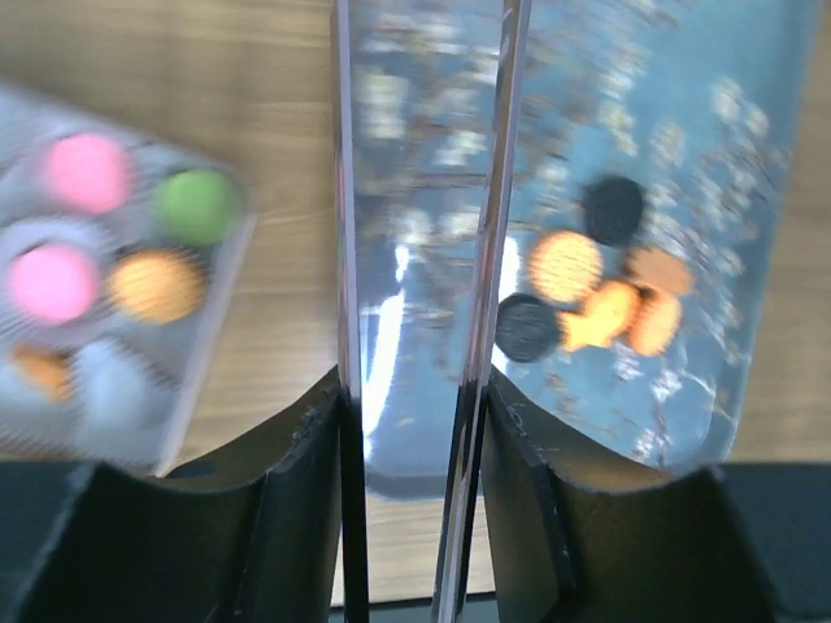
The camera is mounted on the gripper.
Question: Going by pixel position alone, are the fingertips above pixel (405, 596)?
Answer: yes

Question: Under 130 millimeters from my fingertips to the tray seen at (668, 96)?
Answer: no

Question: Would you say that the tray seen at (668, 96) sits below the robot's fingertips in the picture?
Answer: no

